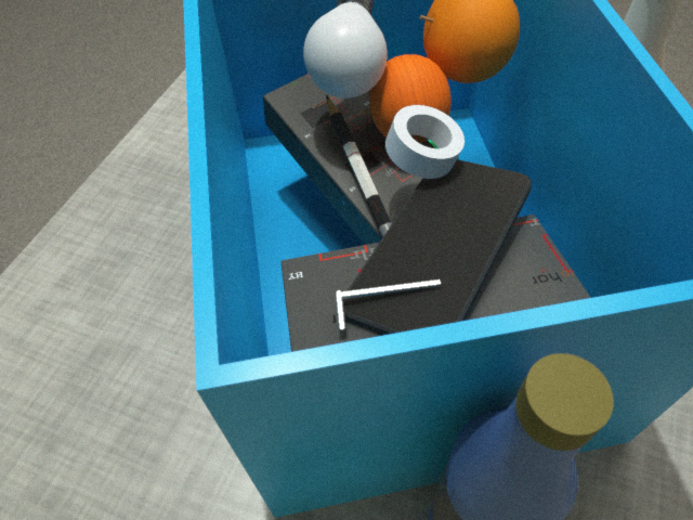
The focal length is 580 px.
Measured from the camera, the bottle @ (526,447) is eight inches away.
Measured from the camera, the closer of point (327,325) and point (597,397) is point (597,397).
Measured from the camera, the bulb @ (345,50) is fifteen inches away.
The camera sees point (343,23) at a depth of fifteen inches.
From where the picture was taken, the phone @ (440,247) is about fourteen inches away.
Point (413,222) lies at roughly fourteen inches from the camera.
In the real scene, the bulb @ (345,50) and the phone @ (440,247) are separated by six inches, point to point.
